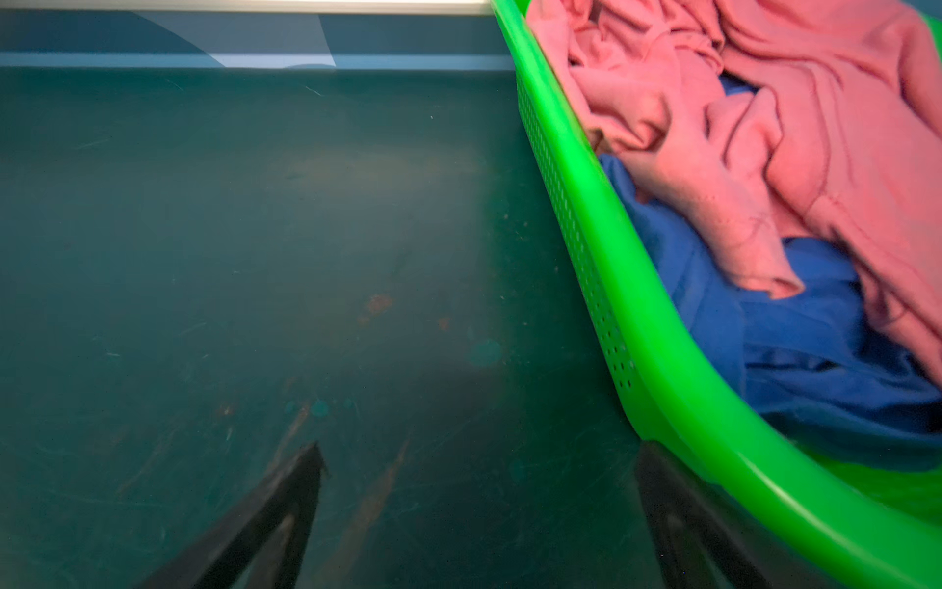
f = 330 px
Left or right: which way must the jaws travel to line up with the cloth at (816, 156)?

right

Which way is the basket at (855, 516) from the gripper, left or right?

right

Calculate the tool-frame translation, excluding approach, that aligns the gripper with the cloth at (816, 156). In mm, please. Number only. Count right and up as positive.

151, 67

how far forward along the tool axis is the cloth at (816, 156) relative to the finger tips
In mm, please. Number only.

86

